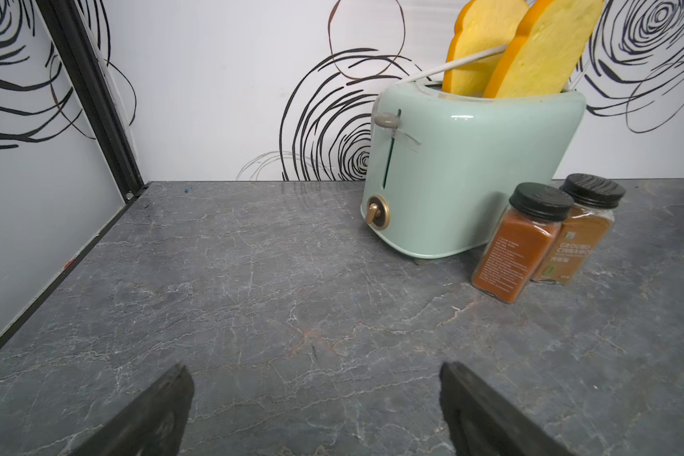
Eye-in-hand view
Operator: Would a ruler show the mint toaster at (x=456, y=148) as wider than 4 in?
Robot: Yes
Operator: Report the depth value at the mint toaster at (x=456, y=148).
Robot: Around 22.7 cm.
